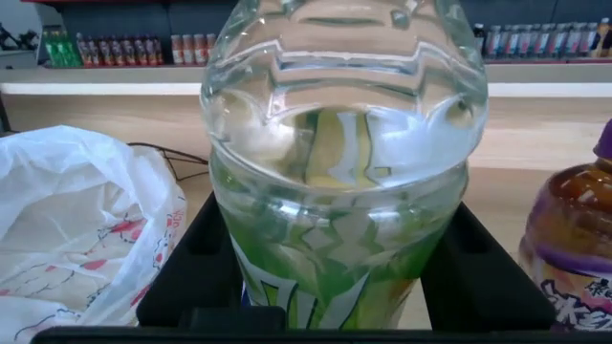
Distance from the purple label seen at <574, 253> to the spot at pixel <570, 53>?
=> They're about 1877 mm apart.
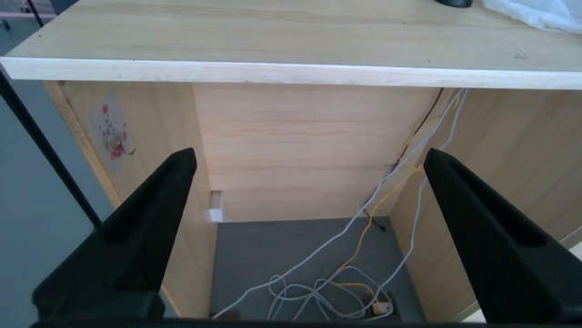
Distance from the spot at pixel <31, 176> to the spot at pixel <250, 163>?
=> They're about 1021 mm apart.
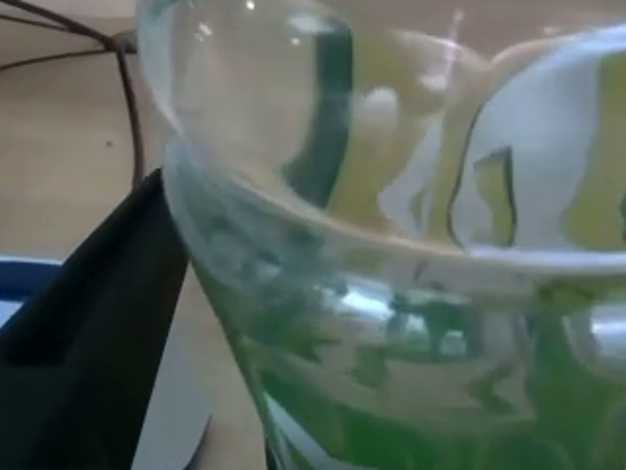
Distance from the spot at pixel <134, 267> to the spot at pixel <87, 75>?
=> They're about 382 mm apart.
